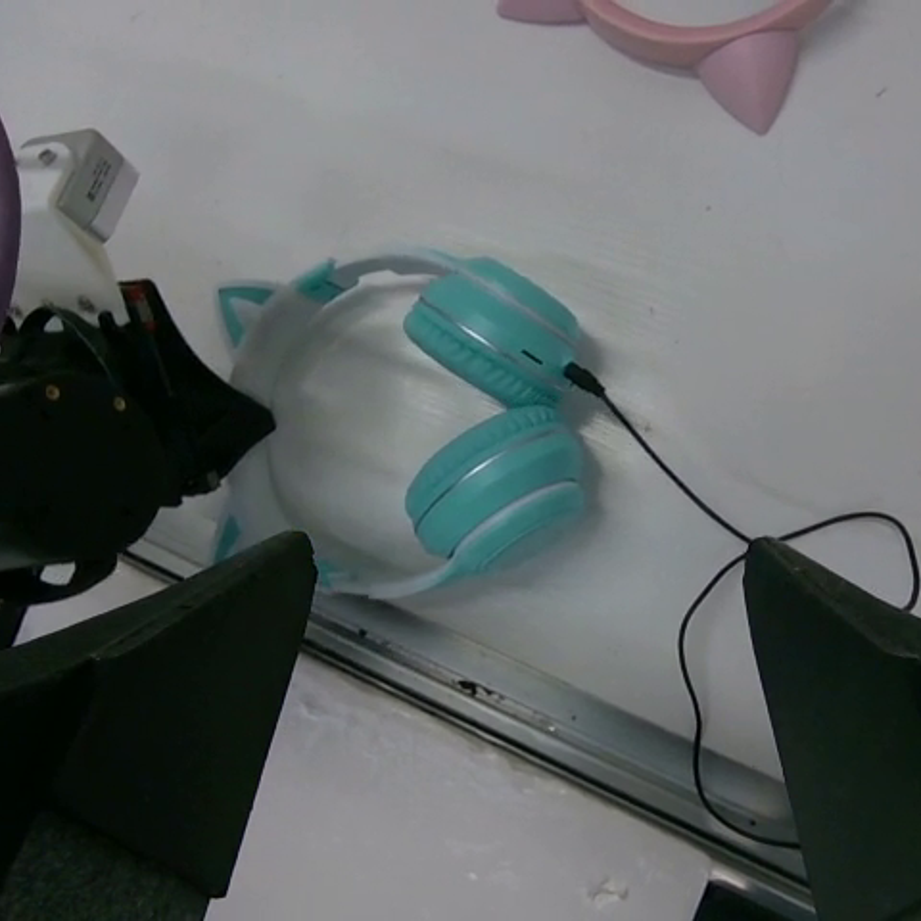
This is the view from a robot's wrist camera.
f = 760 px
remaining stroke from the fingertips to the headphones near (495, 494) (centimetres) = 11
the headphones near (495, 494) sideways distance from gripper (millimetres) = left by 20
